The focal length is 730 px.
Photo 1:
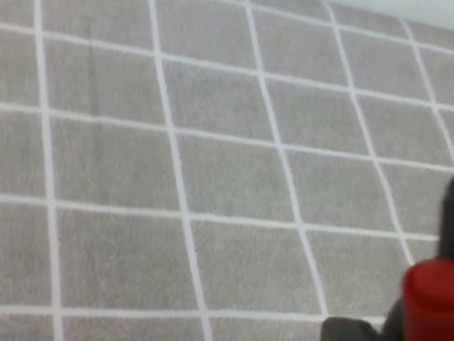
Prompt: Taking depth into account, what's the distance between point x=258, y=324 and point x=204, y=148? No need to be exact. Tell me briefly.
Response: Straight-line distance, point x=258, y=324 to point x=204, y=148: 75 mm.

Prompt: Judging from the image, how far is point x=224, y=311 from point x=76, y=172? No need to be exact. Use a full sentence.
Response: The distance of point x=224, y=311 from point x=76, y=172 is about 70 mm.

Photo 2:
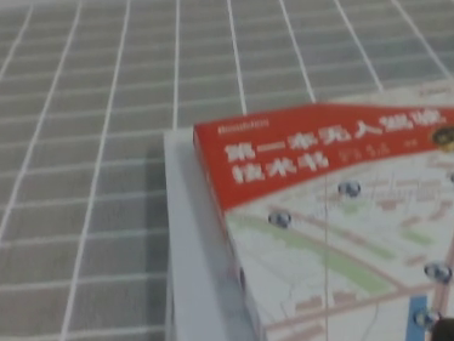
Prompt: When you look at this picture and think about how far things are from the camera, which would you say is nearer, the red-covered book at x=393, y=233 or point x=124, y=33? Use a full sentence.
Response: When the red-covered book at x=393, y=233 and point x=124, y=33 are compared by distance to the camera, the closer is the red-covered book at x=393, y=233.

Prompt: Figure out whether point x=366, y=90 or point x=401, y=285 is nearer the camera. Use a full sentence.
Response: In the comparison between point x=401, y=285 and point x=366, y=90, the closer to the camera is point x=401, y=285.

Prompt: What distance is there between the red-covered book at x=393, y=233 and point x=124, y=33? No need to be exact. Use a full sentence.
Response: Measured in 3D, the distance from the red-covered book at x=393, y=233 to point x=124, y=33 is 408 mm.

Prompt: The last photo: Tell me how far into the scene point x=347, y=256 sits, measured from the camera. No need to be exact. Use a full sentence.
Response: Measured from the camera, point x=347, y=256 is 312 mm away.

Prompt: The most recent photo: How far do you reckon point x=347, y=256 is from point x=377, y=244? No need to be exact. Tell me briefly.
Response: Straight-line distance, point x=347, y=256 to point x=377, y=244: 15 mm.

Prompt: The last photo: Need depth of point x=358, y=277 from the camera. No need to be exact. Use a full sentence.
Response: As far as I can tell, point x=358, y=277 is 300 mm from the camera.

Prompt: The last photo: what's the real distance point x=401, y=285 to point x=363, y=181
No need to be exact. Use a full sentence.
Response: The distance from point x=401, y=285 to point x=363, y=181 is 77 mm.

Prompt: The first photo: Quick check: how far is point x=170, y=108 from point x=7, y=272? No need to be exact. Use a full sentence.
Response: Going straight from point x=170, y=108 to point x=7, y=272 covers 100 mm.

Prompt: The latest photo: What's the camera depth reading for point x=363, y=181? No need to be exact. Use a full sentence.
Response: Point x=363, y=181 appears at a camera distance of 358 mm.

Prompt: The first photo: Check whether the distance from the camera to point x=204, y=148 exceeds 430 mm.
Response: no

